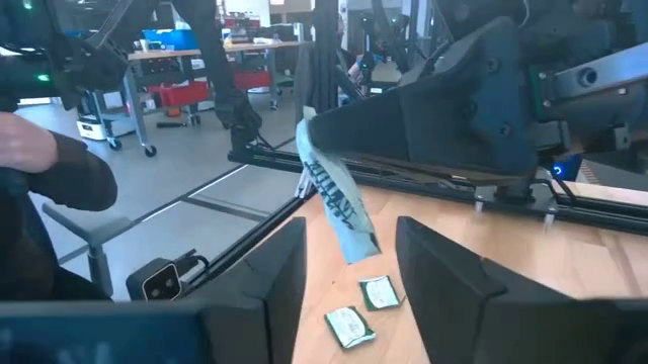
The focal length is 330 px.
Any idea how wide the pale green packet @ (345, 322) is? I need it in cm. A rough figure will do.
4
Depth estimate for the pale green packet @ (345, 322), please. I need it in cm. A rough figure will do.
35
